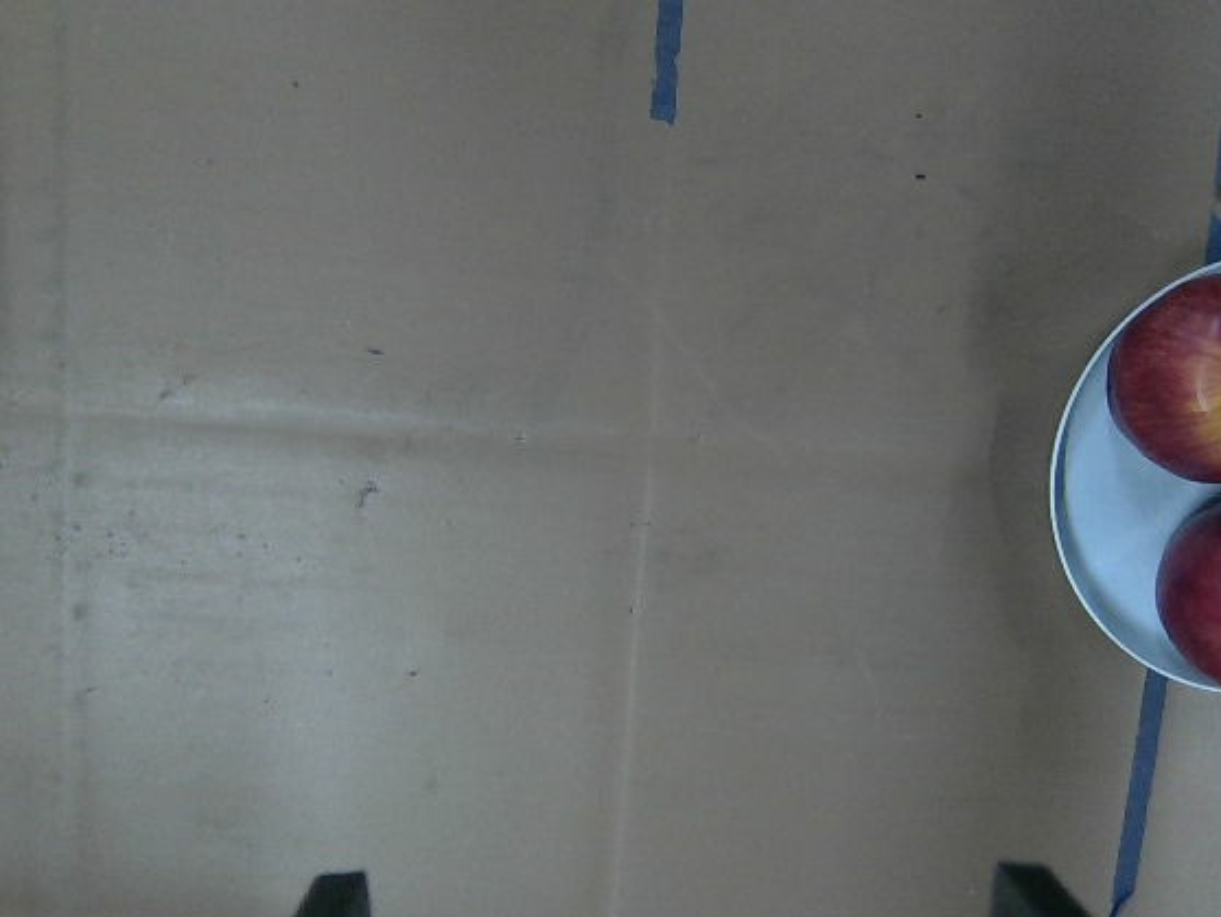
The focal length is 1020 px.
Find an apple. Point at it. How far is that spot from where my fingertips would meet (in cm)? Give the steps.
Where the fingertips would meet: at (675, 894), depth ≈ 16.0 cm
Apple: at (1200, 377), depth ≈ 36.3 cm
Ahead = object depth - fingertip depth = 36.3 - 16.0 = 20.3 cm
Right of the fingertips ≈ 20.3 cm
Down from the fingertips ≈ -11.2 cm
Total distance = sqrt(ahead^2 + right^2 + down^2) = sqrt(20.3^2 + 20.3^2 + (-11.2)^2) = 30.8 cm
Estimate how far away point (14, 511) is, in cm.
44.0
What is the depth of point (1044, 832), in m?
0.46
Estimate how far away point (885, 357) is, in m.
0.43
